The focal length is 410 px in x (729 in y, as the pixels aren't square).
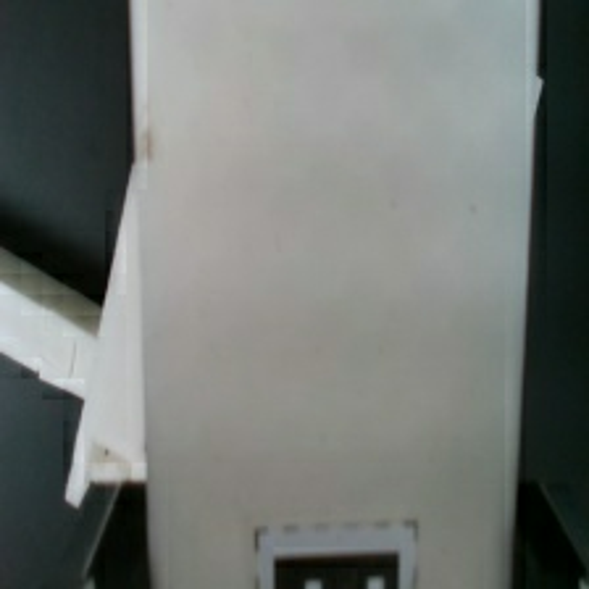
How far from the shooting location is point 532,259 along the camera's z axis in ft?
0.860

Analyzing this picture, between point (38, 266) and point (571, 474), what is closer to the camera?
point (38, 266)

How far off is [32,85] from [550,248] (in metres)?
0.310

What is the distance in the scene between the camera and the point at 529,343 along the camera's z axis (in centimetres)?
26.9

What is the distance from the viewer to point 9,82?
228mm

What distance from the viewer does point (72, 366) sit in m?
0.217

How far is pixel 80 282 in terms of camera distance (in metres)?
0.243

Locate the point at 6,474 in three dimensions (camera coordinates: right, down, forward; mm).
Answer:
(-175, 63, 249)

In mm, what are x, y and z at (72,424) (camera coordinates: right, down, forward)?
(-135, 45, 249)

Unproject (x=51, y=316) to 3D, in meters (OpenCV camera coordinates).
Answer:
(-0.127, 0.008, 0.214)

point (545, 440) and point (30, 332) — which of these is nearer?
point (30, 332)

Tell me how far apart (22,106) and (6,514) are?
0.138m

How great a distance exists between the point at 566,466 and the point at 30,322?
0.330 metres

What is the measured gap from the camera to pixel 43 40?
22.7cm

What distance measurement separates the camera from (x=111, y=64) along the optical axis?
0.232 meters

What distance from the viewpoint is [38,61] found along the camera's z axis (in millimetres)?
228

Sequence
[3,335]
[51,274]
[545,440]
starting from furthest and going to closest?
[545,440], [51,274], [3,335]

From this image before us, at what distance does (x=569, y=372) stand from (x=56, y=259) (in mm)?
321

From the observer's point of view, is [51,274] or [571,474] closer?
[51,274]

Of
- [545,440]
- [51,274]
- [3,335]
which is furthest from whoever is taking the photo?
[545,440]

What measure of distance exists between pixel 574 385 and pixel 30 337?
0.326m

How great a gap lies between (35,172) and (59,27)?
0.047 m

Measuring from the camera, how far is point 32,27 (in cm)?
22.6
